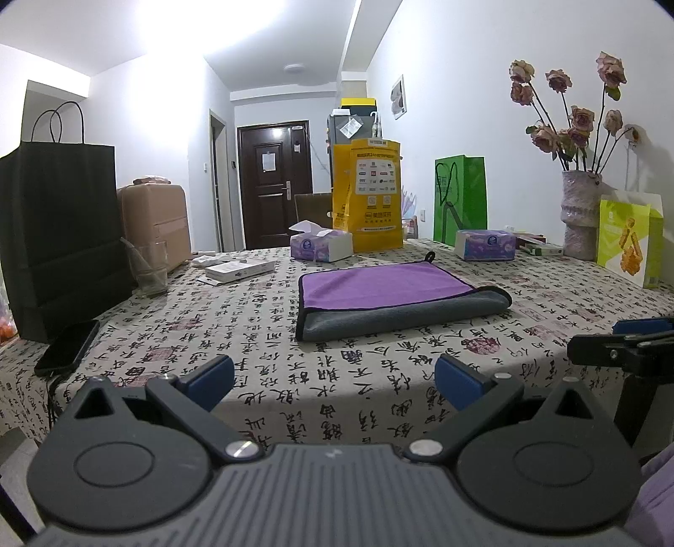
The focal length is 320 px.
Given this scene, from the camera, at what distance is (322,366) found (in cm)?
30.8

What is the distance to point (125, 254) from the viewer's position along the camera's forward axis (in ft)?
1.79

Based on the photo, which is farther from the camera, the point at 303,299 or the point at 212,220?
the point at 212,220

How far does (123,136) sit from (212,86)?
1469 millimetres

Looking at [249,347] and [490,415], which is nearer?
[490,415]

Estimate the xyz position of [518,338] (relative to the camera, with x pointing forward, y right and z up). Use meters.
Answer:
(0.324, 0.217, -0.068)

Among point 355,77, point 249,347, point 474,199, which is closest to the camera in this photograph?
point 249,347

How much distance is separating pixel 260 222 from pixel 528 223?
4441mm

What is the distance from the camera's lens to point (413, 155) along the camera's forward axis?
2.31 metres

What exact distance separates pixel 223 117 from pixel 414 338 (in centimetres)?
469.6

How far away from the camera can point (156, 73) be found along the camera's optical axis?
2396mm

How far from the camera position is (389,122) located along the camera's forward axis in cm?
282.9

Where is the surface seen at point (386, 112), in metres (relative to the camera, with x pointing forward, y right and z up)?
(2.867, 0.519, 1.733)

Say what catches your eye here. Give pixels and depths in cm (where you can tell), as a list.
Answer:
- clear glass (147,271)
- tan suitcase (154,222): 62.1 cm
- black paper bag (63,235)
- towel (391,298)
- lime-green bag (629,240)
- table (261,332): 39.3 cm

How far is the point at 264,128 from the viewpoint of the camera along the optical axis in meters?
4.65

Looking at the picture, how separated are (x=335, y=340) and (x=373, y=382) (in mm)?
97

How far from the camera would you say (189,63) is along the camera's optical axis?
245.4 cm

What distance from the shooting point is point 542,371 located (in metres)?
0.27
